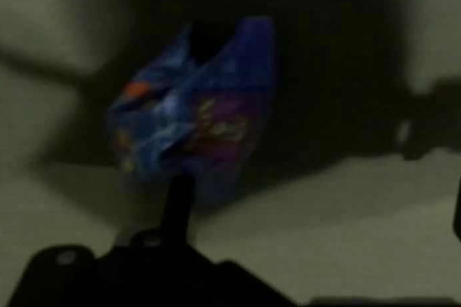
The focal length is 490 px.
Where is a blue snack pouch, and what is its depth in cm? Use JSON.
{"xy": [189, 111], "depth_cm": 14.5}
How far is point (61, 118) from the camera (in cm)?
18.1
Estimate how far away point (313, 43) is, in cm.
16.5
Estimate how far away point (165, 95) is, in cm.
14.5
